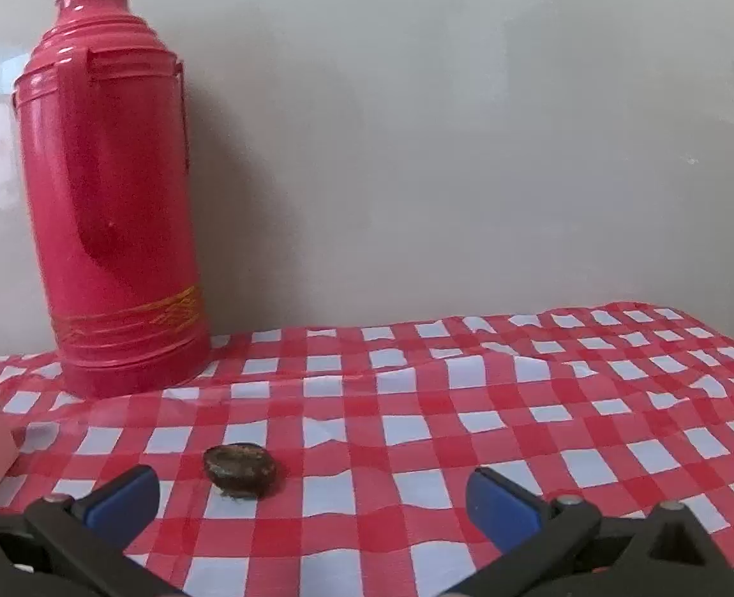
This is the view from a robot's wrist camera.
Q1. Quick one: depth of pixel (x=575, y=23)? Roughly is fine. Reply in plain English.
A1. Along the camera's viewing axis, pixel (x=575, y=23) is 45 centimetres out.

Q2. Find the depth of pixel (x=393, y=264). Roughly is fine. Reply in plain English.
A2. Pixel (x=393, y=264) sits 51 centimetres from the camera.

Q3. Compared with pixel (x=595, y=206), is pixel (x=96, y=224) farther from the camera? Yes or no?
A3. no

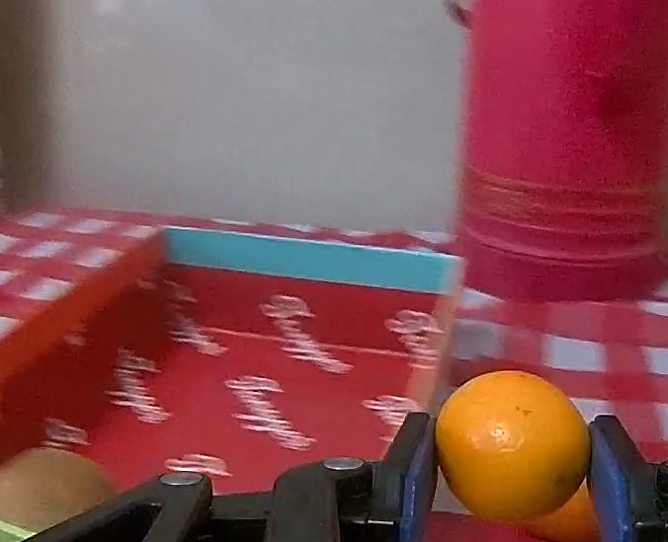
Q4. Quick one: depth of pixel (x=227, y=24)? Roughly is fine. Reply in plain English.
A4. Along the camera's viewing axis, pixel (x=227, y=24) is 61 centimetres out.

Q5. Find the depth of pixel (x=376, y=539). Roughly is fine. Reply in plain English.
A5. Pixel (x=376, y=539) sits 10 centimetres from the camera.

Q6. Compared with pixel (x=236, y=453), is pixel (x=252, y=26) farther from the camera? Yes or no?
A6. yes

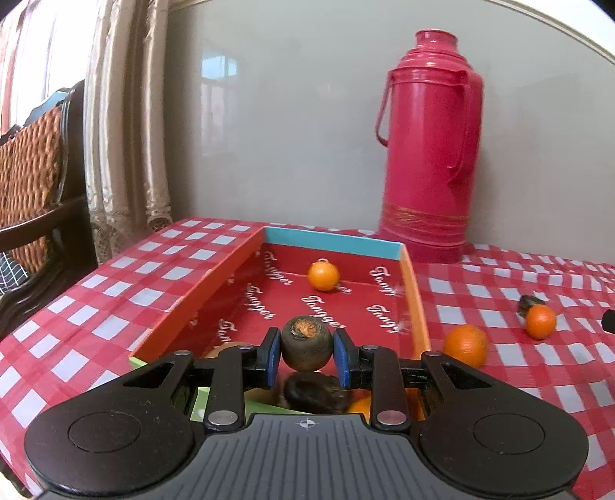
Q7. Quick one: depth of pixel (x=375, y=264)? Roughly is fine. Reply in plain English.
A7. Along the camera's viewing axis, pixel (x=375, y=264) is 33 centimetres out.

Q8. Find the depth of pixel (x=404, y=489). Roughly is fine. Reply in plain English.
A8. Pixel (x=404, y=489) sits 4 centimetres from the camera.

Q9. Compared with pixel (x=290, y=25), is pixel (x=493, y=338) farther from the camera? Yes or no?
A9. no

